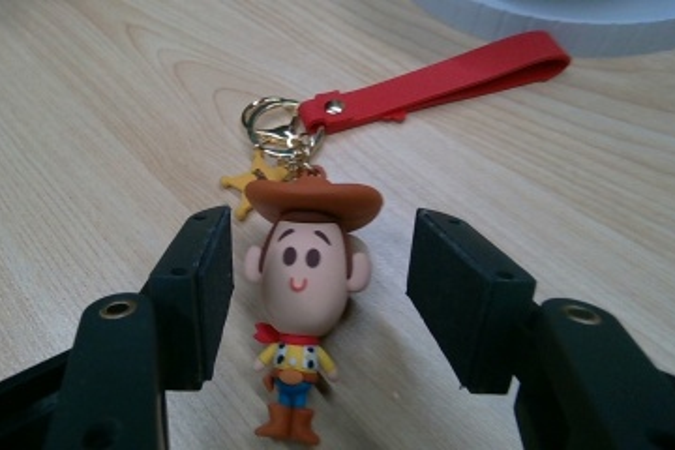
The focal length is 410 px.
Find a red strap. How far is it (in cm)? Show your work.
Location: (524, 59)
Opposite edges: (303, 121), (561, 49)
Apparent span = √((561 − 303)² + (121 − 49)²) = 268 px
Physical span ≈ 10.5 cm
Depth = focal length × physical span / apparent span = 410 × 10.5 / 268 = 16.1 cm
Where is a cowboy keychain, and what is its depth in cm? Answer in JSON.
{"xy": [310, 267], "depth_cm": 10.7}
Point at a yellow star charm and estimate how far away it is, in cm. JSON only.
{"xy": [263, 171], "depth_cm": 15.1}
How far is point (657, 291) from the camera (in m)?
0.120
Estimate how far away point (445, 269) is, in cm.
7.9
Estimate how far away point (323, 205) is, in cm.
10.4
